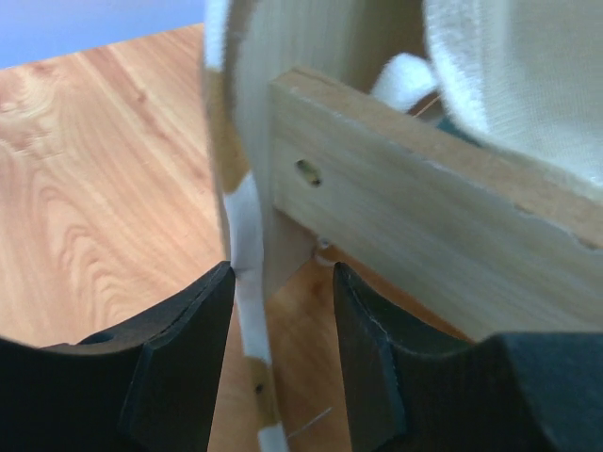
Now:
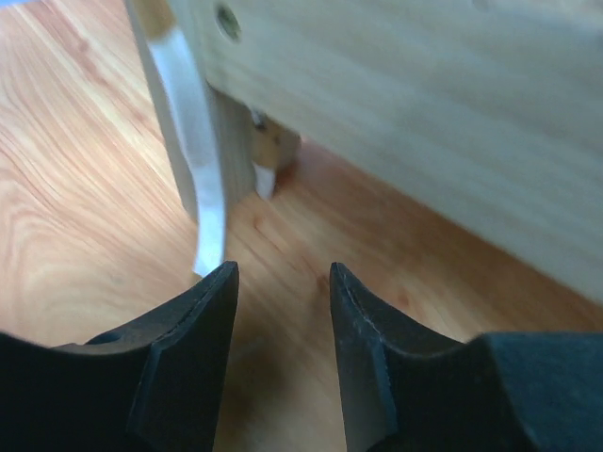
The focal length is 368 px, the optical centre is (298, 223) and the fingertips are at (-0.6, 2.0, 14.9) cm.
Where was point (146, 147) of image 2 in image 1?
[206, 206]
